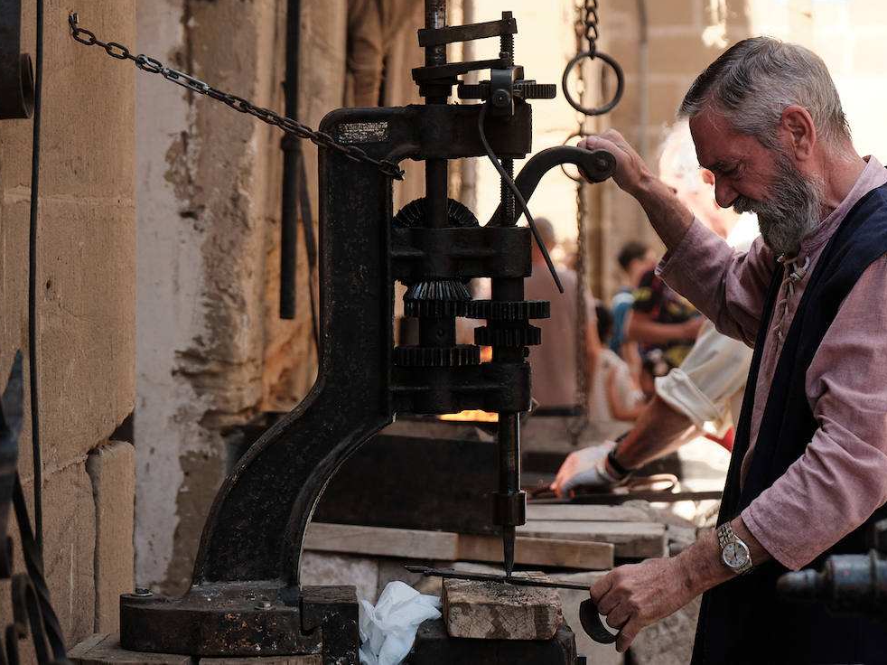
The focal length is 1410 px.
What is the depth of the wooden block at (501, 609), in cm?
221.3
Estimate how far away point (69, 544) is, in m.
2.375
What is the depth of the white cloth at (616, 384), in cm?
692.2
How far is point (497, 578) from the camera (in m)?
2.396
